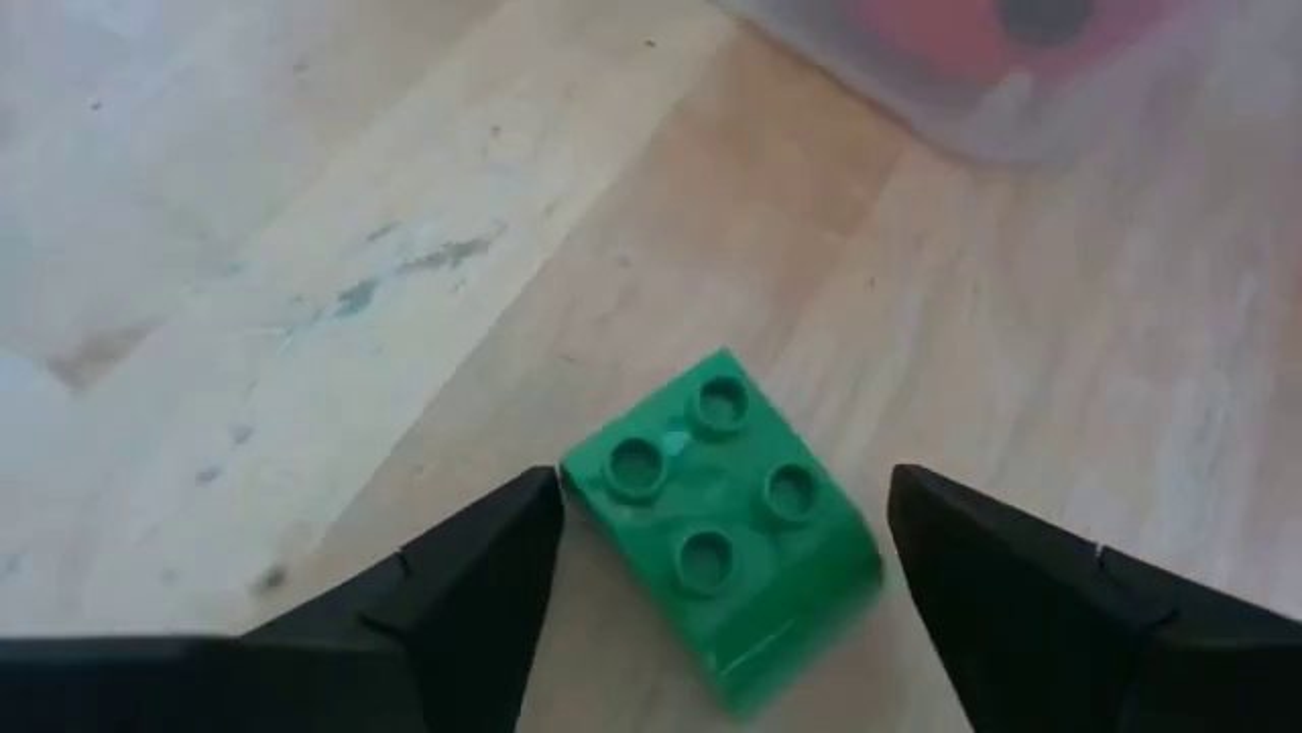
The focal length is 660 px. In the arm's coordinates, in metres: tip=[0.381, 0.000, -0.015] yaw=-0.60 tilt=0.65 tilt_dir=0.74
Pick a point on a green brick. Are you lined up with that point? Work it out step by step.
Green brick: at (723, 522)
Where the gripper would land if lowered straight down: (717, 488)
Error right in the picture ≈ -0.004 m
Error up in the picture ≈ -0.007 m
Picture right, in the arm's axes = (cos(yaw), sin(yaw)) = (cos(-0.60), sin(-0.60)) = (0.825, -0.565)
Picture up, in the arm's axes = (-sin(yaw), cos(yaw)) = (0.565, 0.825)
Move = error right * picture right + error up * picture up = -0.004 * (0.825, -0.565) + (-0.007) * (0.565, 0.825) = (-0.007, -0.004) m
New position = tip + move = (0.381, 0.000) + (-0.007, -0.004) = (0.374, -0.004) m
Length of the move = sqrt((-0.007)^2 + (-0.004)^2) = 0.008 m
Lined up (within 0.02 m)? 0.008 < 0.02, so yes
